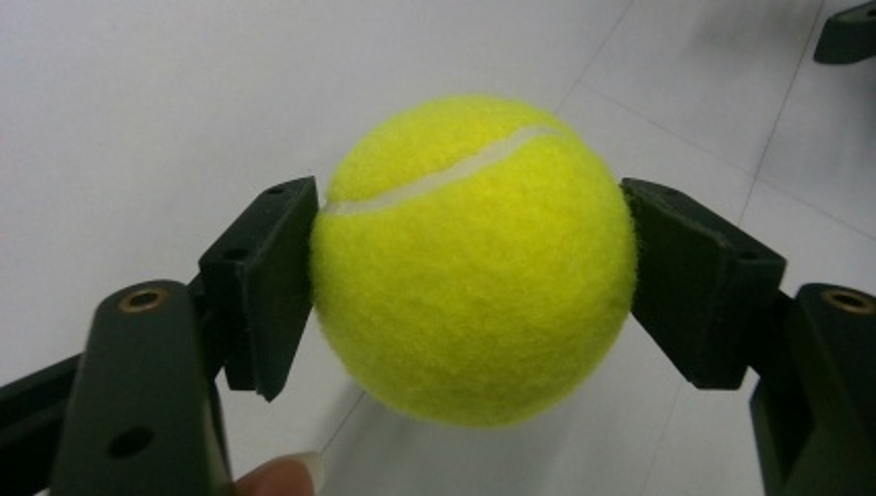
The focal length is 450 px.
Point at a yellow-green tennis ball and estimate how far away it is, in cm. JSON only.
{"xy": [472, 263], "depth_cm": 6.1}
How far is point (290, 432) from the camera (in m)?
0.140
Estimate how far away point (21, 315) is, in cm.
14.7
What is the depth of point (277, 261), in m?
0.080
